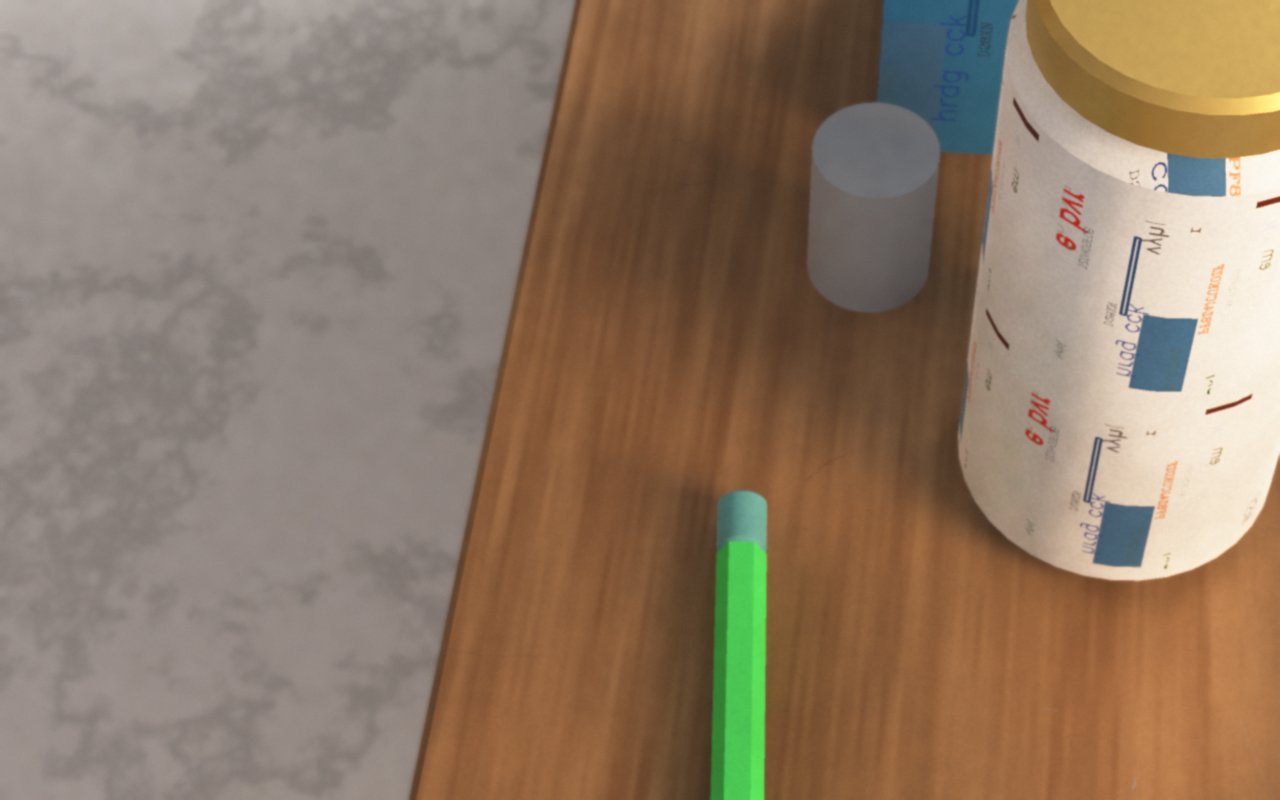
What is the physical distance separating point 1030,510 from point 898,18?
0.403 ft

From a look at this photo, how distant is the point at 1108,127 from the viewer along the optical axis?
1.555 ft

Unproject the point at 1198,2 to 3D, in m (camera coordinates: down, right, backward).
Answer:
(-0.069, 0.097, -0.475)

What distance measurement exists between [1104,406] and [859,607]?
79 millimetres

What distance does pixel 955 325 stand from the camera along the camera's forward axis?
24.52 inches

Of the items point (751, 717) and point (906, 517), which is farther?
point (906, 517)

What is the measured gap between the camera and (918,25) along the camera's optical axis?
2.033 ft

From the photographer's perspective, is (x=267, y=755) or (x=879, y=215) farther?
(x=267, y=755)

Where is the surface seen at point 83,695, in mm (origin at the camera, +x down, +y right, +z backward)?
(175, -329, -1615)

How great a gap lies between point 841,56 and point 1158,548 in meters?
0.17

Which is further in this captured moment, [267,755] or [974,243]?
[267,755]

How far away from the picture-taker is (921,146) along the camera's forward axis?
0.60 m

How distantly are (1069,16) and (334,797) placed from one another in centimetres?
116.4

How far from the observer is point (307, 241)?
1.82 m

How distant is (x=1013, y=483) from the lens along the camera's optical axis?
0.56 meters

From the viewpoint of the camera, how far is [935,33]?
0.62m

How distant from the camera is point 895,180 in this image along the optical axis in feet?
1.96
